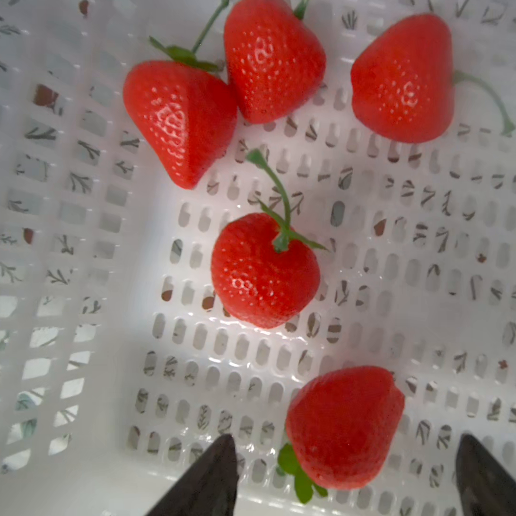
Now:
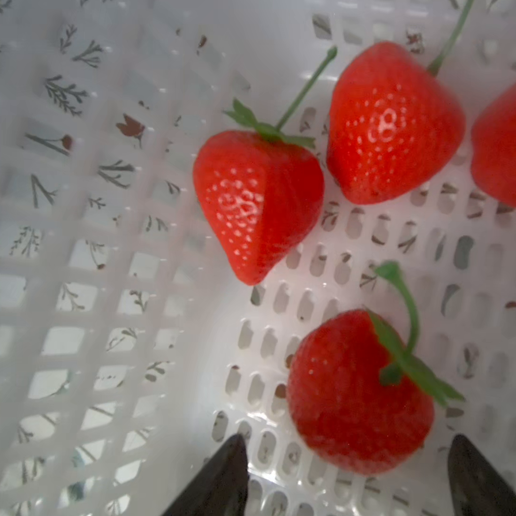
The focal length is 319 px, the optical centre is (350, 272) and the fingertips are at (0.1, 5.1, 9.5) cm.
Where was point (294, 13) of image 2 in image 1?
out of view
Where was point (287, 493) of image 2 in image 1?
[219, 367]
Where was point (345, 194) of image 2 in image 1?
[243, 115]
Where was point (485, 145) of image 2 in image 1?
[356, 86]
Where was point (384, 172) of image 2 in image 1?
[265, 90]
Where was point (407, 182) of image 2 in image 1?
[285, 101]
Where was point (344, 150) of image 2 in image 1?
[235, 72]
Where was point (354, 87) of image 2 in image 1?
[239, 20]
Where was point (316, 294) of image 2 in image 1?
[233, 214]
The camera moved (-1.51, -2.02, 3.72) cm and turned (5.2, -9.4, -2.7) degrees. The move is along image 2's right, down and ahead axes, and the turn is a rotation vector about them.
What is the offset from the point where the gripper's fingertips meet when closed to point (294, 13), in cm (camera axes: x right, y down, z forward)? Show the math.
Match in image 1: out of view, so can't triangulate
Depth by eye ≈ 11.7 cm
Right of the camera ≈ -2.0 cm
Down from the camera ≈ -8.9 cm
Offset = (right, down, depth) − fingertips = (-2.0, -8.9, 11.7) − (0.1, 5.1, 9.5) = (-2.1, -14.0, 2.2) cm
Between the fingers? no
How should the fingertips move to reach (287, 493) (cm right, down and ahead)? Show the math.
Match in image 1: (219, 367)
Lens distortion: small
Corrected for the turn = (219, 367) rotated by (-5.2, 9.4, 2.7) degrees = (269, 388)
Parallax in y = 388 − 493 = -105 px
Pixels from centre = 388 − 272 = 116 px
Depth = (focal length × move down − pixels from centre × move ahead) ÷ parallax = (319 × (-2.02) − 116 × 3.72) ÷ (-105) = (-644.38 − 431.52) ÷ (-105) = -1075.9 ÷ (-105) = 10.2 cm
Right of the camera ≈ -2.0 cm
Down from the camera ≈ 6.6 cm
Offset = (right, down, depth) − fingertips = (-2.0, 6.6, 10.2) − (0.1, 5.1, 9.5) = (-2.1, 1.5, 0.7) cm
Between the fingers? maybe
